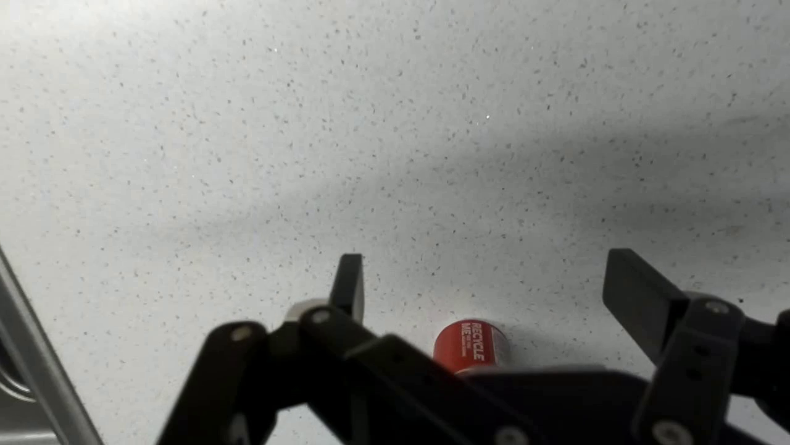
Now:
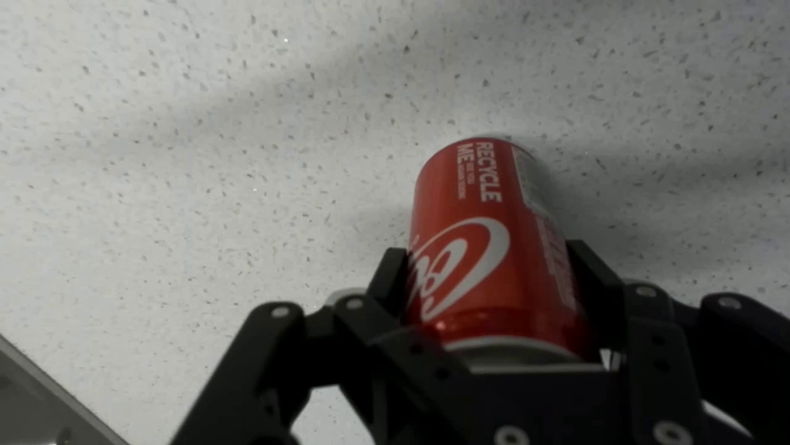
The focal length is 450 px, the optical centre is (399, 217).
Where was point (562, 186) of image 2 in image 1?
[512, 354]
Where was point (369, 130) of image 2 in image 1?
[405, 310]
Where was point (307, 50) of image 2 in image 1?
[378, 267]
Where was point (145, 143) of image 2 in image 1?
[267, 301]
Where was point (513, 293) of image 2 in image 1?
hidden
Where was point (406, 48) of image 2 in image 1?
[432, 273]
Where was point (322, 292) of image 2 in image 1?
hidden
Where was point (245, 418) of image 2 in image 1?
on the gripper
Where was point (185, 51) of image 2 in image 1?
[310, 259]
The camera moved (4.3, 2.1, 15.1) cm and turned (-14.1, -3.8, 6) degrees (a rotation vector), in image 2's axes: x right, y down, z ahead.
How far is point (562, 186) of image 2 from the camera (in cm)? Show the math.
Match in image 1: (512, 354)
Lens distortion: small
Without the rotation = (512, 354) rotated by (14.1, 3.8, -6) degrees = (547, 227)
Disparity in y = 227 - 186 = 41 px
Pixels from centre = 227 - 217 = 10 px
Depth = (focal length × move down - pixels from centre × move ahead) / disparity = (450 × 2.1 - 10 × 15.1) / 41 = (945 - 151) / 41 = 794 / 41 = 19.4 cm
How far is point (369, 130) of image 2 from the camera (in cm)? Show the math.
Match in image 1: (405, 310)
Lens distortion: small
Without the rotation = (405, 310) rotated by (14.1, 3.8, -6) degrees = (438, 196)
Disparity in x = 438 - 369 = 69 px
Pixels from centre = 438 - 399 = 39 px
Depth = (focal length × move right - pixels from centre × move ahead) / disparity = (450 × 4.3 - 39 × 15.1) / 69 = (1935 - 588.9) / 69 = 1346.1 / 69 = 19.5 cm
